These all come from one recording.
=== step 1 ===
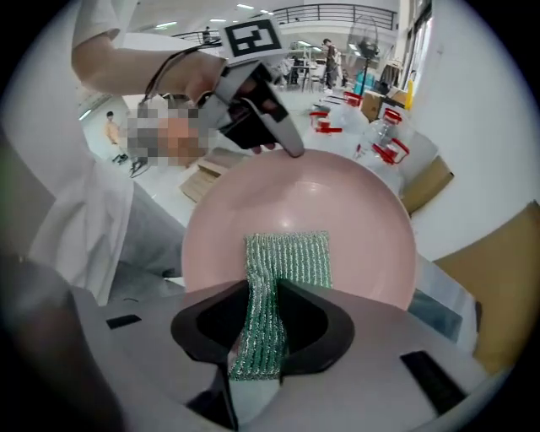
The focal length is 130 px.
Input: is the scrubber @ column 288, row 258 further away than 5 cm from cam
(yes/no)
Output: Yes.
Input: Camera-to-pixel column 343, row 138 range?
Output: 67.3 cm.
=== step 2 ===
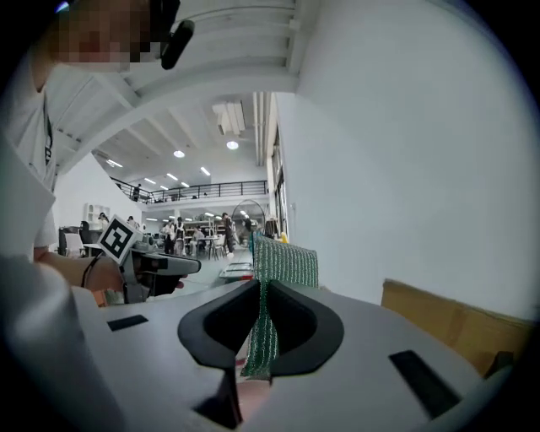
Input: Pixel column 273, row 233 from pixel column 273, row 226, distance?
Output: 29.8 cm.
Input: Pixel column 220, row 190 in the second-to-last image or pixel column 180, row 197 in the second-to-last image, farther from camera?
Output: Pixel column 180, row 197 in the second-to-last image.
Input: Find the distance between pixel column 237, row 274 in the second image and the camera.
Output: 211.3 cm.
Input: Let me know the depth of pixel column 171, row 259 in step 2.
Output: 18.8 cm.
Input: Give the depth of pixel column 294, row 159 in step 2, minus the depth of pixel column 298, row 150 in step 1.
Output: 147.3 cm.
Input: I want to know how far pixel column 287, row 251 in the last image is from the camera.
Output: 12.2 cm.
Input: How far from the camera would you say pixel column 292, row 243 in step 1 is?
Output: 11.8 cm.
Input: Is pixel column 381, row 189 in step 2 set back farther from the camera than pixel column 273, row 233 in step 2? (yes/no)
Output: No.
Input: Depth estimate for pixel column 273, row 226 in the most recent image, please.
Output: 562.8 cm.
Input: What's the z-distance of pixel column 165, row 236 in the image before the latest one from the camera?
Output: 24.7 cm.
